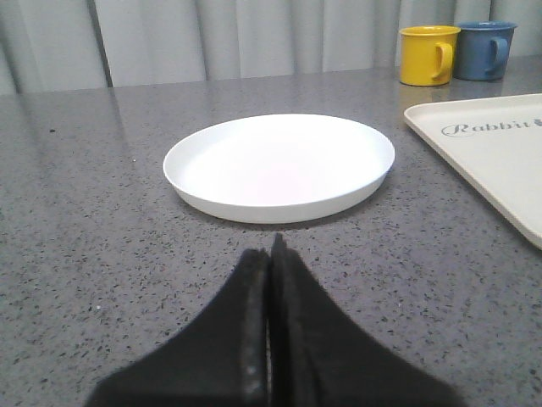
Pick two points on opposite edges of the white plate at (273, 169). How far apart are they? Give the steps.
Real size ≈ 16.9 cm
Edges: (164, 173), (391, 163)
Apparent size = sqrt((391 - 164)^2 + (173 - 163)^2) = 227 px
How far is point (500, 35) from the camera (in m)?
0.537
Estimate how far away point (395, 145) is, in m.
0.390
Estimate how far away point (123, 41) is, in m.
0.643
